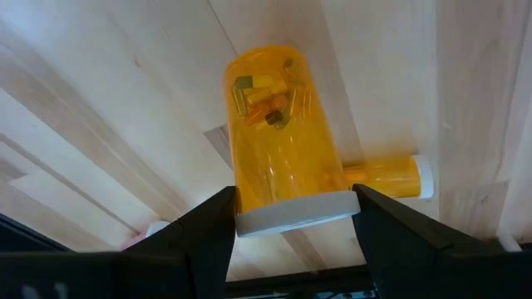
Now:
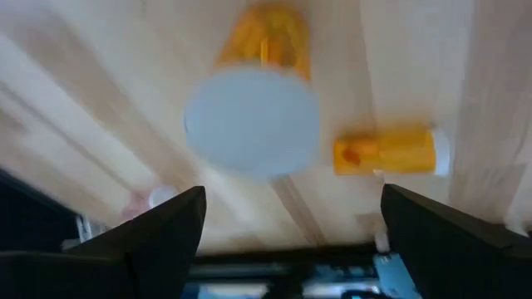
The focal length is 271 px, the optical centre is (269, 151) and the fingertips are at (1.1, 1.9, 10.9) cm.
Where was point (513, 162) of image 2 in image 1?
[494, 180]
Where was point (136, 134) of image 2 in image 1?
[132, 173]
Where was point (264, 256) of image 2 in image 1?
[264, 283]
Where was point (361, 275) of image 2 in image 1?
[363, 298]
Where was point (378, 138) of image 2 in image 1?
[366, 166]
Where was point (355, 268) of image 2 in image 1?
[356, 292]
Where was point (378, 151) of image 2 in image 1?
[366, 178]
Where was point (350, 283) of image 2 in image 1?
out of view
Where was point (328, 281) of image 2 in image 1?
out of view
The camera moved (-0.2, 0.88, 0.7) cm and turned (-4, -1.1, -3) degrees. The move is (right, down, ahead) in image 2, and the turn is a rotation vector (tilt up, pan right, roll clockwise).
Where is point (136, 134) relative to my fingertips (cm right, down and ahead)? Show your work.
In image 1: (132, 173)
Lens distortion: small
Corrected for the turn = (132, 173) rotated by (4, 1.1, 3) degrees = (138, 147)
Parallax in y = 147 − 134 = 13 px
Pixels from centre = 147 − 151 = -4 px
Depth = (focal length × move down − pixels from centre × move ahead) ÷ parallax = (271 × 0.88 − (-4) × 0.7) ÷ 13 = (238.48 − (-2.8)) ÷ 13 = 241.28 ÷ 13 = 18.6 cm
Right of the camera = (x − centre x) × depth ÷ focal length = (136 − 269) × 18.6 ÷ 271 = -9.1 cm
Down from the camera = (y − centre y) × depth ÷ focal length = (134 − 151) × 18.6 ÷ 271 = -1.2 cm
From the fingertips = (right, down, depth) − fingertips = (-9.1, -1.2, 18.6) − (1.1, 1.9, 10.9) = (-10.2, -3.1, 7.7) cm
Would the fingertips close on that exact spot? no
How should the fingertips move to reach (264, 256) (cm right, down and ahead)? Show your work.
In image 1: (264, 283)
Lens distortion: small
Corrected for the turn = (264, 283) rotated by (4, 1.1, 3) degrees = (263, 260)
Parallax in y = 260 − 256 = 4 px, too small to triangulate
Depth ≈ 32.3 cm
Right of the camera = (x − centre x) × depth ÷ focal length = (264 − 269) × 32.3 ÷ 271 = -0.6 cm
Down from the camera = (y − centre y) × depth ÷ focal length = (256 − 151) × 32.3 ÷ 271 = 12.5 cm
From the fingertips = (right, down, depth) − fingertips = (-0.6, 12.5, 32.3) − (1.1, 1.9, 10.9) = (-1.7, 10.6, 21.4) cm
Would the fingertips close on that exact spot? no
